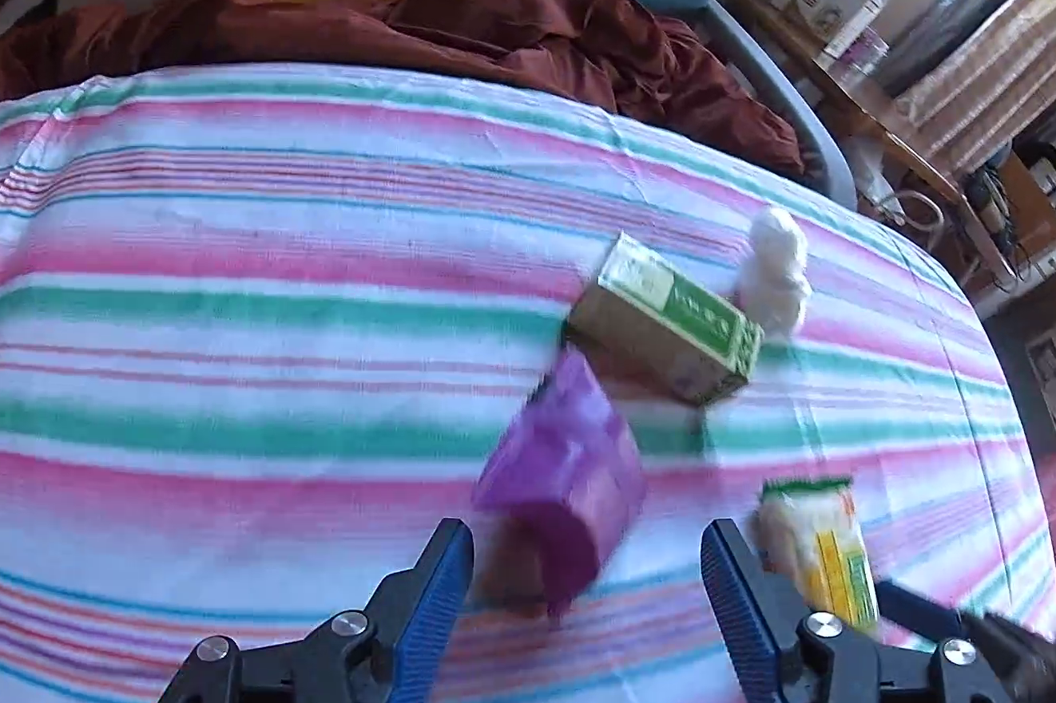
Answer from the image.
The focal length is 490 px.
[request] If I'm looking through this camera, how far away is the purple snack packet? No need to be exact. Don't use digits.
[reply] one hundred twenty-one millimetres
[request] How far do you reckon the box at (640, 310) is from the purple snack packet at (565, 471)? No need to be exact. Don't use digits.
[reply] seventy-five millimetres
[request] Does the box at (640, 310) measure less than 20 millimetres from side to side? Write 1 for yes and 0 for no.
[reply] 0
